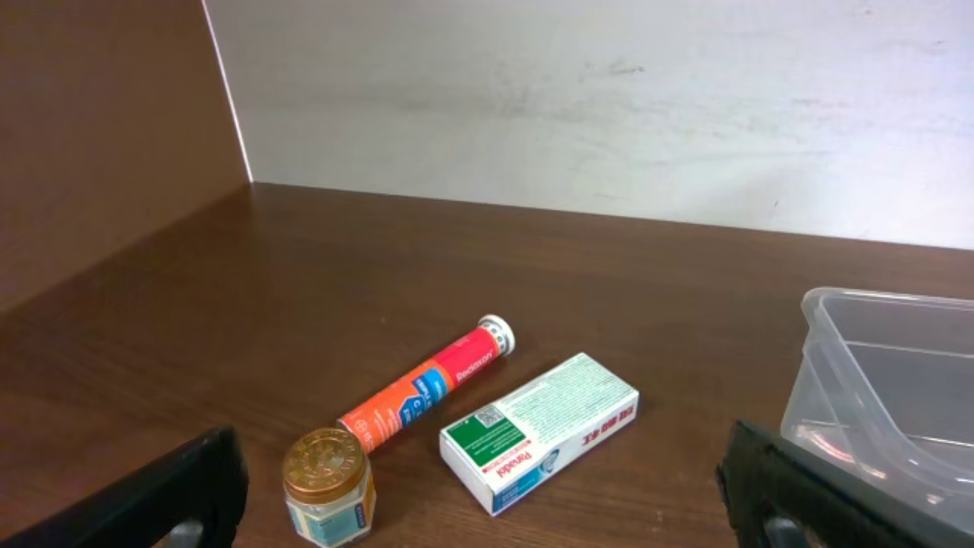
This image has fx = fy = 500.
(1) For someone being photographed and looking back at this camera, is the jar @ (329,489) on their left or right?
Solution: right
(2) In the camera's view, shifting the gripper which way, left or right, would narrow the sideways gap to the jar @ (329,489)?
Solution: left
